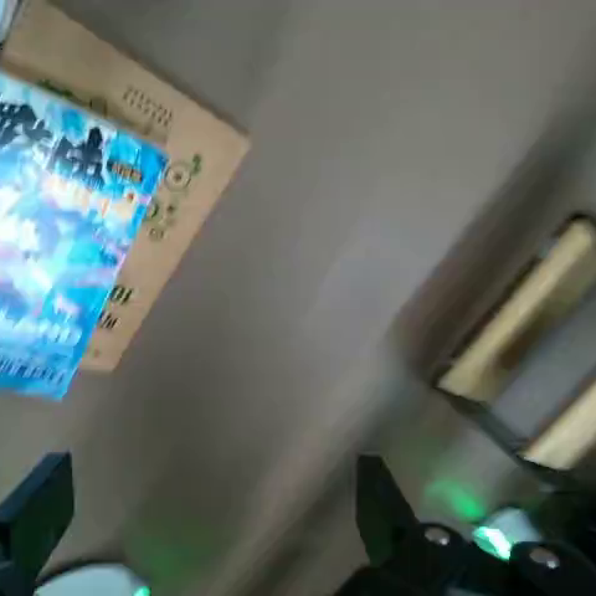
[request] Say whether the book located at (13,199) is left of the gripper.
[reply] yes
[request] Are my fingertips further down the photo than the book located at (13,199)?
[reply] yes
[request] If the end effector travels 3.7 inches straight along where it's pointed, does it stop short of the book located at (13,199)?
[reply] yes
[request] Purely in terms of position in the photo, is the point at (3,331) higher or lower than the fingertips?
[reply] higher
